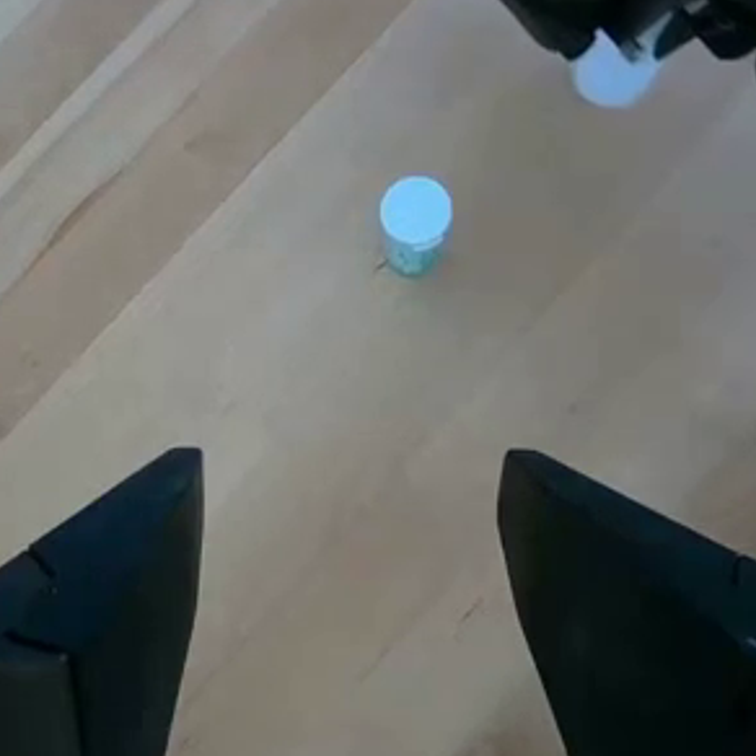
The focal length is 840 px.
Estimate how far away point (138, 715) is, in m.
0.077
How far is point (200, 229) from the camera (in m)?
0.390
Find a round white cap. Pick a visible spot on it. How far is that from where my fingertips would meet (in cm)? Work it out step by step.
Where the fingertips would meet: at (351, 501), depth ≈ 11.0 cm
Round white cap: at (418, 200), depth ≈ 31.6 cm
Forward = object depth - fingertip depth = 31.6 - 11.0 = 20.6 cm
Right of the fingertips ≈ 4.4 cm
Down from the fingertips ≈ -7.7 cm
Total distance = √(forward² + right² + down²) = √(20.6² + 4.4² + (-7.7)²) = 22.4 cm
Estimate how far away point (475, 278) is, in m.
0.370
